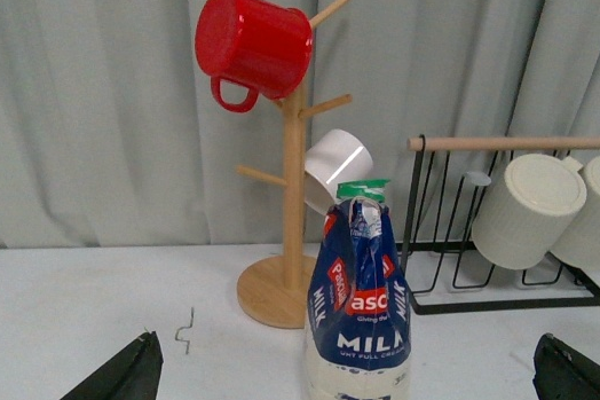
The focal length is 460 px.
To reach where the green cap seen at (357, 188) sits, must the small white cup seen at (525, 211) move closer to the camera or farther from the camera?
(A) farther
(B) closer
=> (B)
Which sideways move, left or right, lines the gripper up with the green cap seen at (357, 188)?
(A) right
(B) left
=> (A)
right or left: which way should the small white cup be moved, in this photo, to come into line with the gripper?
(A) left
(B) right
=> (A)
